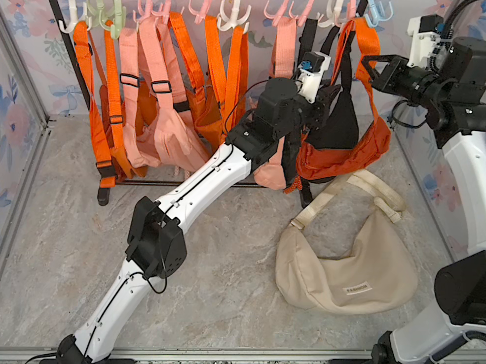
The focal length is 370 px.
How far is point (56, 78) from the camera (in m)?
1.152
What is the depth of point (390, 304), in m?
0.747
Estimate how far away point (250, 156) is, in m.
0.651
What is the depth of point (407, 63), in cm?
66.1
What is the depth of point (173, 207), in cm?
59.7
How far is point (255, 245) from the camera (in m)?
0.953
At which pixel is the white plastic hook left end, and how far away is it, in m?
(76, 23), 0.756 m
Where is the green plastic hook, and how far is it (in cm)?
(109, 14), 77.8 cm
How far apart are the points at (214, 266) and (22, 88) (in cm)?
77.8
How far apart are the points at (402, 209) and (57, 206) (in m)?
0.945
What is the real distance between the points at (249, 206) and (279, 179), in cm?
14.8
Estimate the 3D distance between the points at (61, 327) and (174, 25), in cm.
71.0
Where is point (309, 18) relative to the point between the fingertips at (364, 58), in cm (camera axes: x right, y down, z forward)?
-11.4, -7.9, -0.6
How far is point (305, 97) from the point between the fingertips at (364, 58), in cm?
15.9
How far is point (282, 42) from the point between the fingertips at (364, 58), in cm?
17.0
